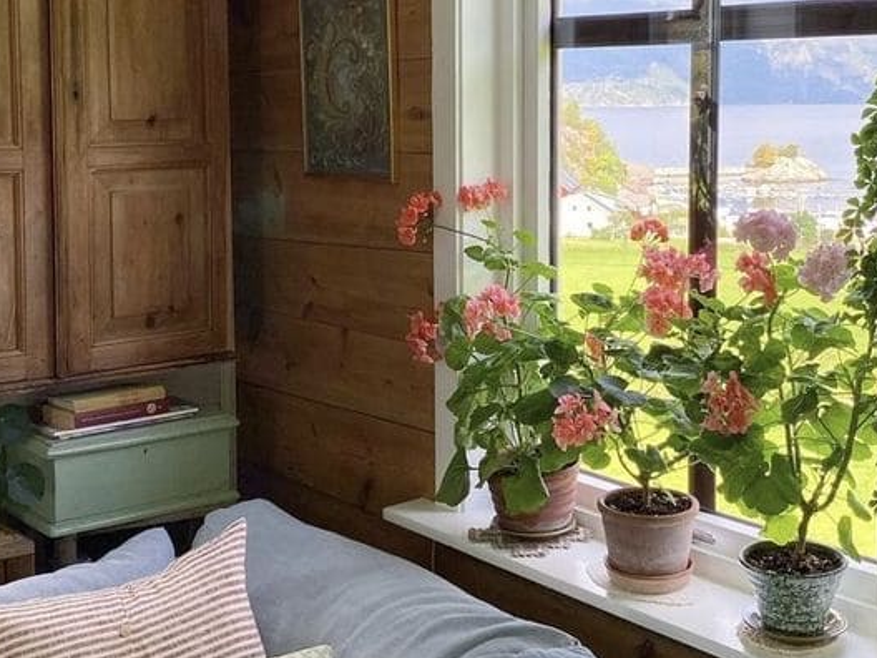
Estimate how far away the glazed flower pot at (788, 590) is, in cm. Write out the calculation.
Opposite edges: (742, 565), (846, 565)
Physical span ≈ 15.0 cm
Span in pixels = 846 − 742 = 104 px
Focal length ≈ 1400 px
Depth = focal length × physical span / span in pixels = 1400 × 15.0 / 104 = 201.9 cm
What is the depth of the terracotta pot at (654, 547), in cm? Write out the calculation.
Opposite edges: (641, 489), (641, 594)
Physical span ≈ 16.8 cm
Span in pixels = 594 − 489 = 105 px
Depth = focal length × physical span / span in pixels = 1400 × 16.8 / 105 = 224.0 cm
